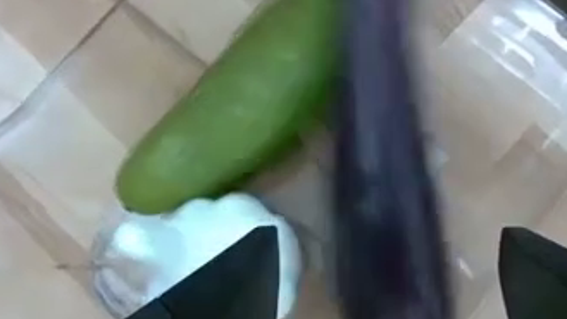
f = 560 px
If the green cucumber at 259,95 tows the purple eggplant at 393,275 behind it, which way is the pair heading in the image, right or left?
left
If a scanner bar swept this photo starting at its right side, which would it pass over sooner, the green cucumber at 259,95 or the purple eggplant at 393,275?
the purple eggplant
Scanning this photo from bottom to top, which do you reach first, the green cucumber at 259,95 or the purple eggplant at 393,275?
the purple eggplant
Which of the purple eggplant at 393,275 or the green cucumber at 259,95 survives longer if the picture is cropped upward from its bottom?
the green cucumber
